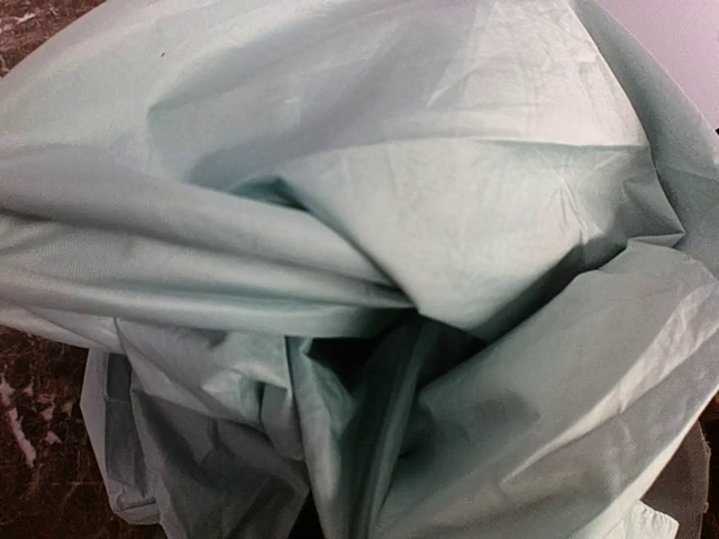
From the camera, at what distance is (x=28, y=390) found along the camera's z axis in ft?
0.397

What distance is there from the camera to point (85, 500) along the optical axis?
0.375 feet

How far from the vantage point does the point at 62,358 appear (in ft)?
0.446

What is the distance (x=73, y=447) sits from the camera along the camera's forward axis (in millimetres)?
122

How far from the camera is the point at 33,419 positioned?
0.117m

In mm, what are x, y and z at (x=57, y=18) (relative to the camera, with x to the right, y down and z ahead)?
(-244, -210, 207)

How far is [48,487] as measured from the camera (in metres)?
0.108

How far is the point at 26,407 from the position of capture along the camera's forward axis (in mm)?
117

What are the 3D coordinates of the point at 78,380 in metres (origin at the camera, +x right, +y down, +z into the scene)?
(-0.120, 0.048, 0.136)

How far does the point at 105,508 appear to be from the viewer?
117mm

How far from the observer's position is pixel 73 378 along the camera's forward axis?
135 mm

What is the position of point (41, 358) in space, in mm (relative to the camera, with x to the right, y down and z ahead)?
(-137, 39, 130)
